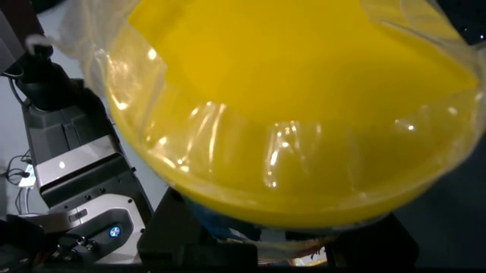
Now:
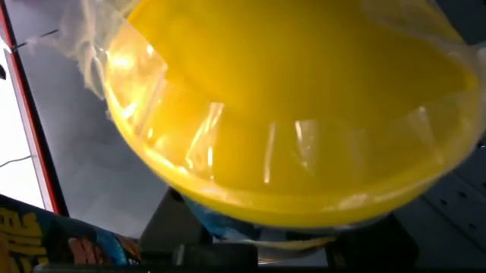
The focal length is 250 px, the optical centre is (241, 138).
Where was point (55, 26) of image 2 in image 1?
out of view
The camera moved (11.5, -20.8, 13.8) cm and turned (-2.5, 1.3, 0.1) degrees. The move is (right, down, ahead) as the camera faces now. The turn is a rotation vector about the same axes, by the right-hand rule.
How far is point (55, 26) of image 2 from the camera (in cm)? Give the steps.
Same point in image 1: out of view, so can't triangulate
Depth by eye ≈ 42.5 cm
